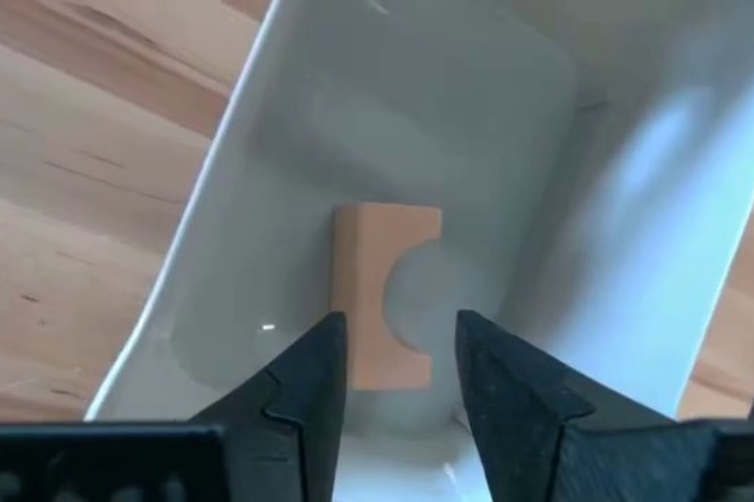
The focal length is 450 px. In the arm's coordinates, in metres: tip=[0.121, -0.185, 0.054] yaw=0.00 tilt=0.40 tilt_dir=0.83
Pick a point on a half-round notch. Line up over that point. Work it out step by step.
Half-round notch: pixel (376, 285)
Where the gripper would land: (358, 298)
Offset right in the picture ≈ 0.006 m
Offset up in the picture ≈ 0.004 m
Picture right, in the arm's axes = (cos(yaw), sin(yaw)) = (cos(0.00), sin(0.00)) = (1.000, 0.000)
Picture up, in the arm's axes = (-sin(yaw), cos(yaw)) = (0.000, 1.000)
Move = offset right · picture right + offset up · picture up = 0.006 · (1.000, 0.000) + 0.004 · (0.000, 1.000) = (0.006, 0.004) m
New position = tip + move = (0.121, -0.185) + (0.006, 0.004) = (0.127, -0.181) m
Length of the move = √(0.006² + 0.004²) = 0.007 m
Already lined up (within 0.02 m)? 0.007 < 0.02, so yes
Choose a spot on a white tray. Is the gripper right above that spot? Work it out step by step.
White tray: pixel (606, 209)
Where the gripper would land: (358, 298)
Offset right in the picture ≈ 0.095 m
Offset up in the picture ≈ 0.030 m
Picture right, in the arm's axes = (cos(yaw), sin(yaw)) = (cos(0.00), sin(0.00)) = (1.000, 0.000)
Picture up, in the arm's axes = (-sin(yaw), cos(yaw)) = (0.000, 1.000)
Move = offset right · picture right + offset up · picture up = 0.095 · (1.000, 0.000) + 0.030 · (0.000, 1.000) = (0.095, 0.030) m
New position = tip + move = (0.121, -0.185) + (0.095, 0.030) = (0.216, -0.155) m
Length of the move = √(0.095² + 0.030²) = 0.100 m
Lined up (within 0.02 m)? 0.100 ≥ 0.02, so no
